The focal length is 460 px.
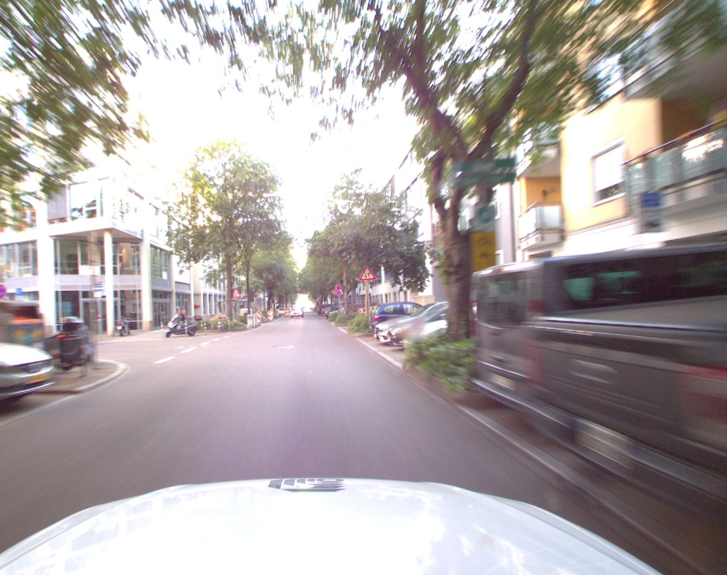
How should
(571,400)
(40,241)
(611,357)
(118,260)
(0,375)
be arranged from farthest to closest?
1. (118,260)
2. (40,241)
3. (0,375)
4. (571,400)
5. (611,357)

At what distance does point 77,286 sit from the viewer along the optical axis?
93.2 feet

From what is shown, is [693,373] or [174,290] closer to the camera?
[693,373]

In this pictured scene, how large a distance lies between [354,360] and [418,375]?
356cm

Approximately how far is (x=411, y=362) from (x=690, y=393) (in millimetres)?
8061

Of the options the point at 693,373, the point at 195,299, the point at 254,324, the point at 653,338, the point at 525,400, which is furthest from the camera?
the point at 195,299

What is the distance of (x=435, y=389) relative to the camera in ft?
26.5

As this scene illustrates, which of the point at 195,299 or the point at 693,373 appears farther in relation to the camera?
the point at 195,299

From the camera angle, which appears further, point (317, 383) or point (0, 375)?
point (317, 383)

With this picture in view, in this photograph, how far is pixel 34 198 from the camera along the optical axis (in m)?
8.00

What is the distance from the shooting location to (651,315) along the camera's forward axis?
322 cm

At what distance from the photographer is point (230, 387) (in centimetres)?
839

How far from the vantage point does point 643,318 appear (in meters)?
2.98

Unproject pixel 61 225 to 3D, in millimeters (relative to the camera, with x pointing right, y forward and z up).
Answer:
(-19410, 27095, 3956)

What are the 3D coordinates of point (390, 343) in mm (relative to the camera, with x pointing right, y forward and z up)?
(729, 15118, -1800)

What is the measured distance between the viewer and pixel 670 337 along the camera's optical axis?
2491mm

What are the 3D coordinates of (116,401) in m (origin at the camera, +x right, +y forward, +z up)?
(-4.24, 7.27, -1.91)

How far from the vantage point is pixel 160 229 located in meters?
34.9

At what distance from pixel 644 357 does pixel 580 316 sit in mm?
1005

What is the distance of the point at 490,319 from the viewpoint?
19.4ft

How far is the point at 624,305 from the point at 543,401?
100 centimetres

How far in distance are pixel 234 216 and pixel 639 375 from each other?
29034mm

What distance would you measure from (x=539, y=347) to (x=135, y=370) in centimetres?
1046
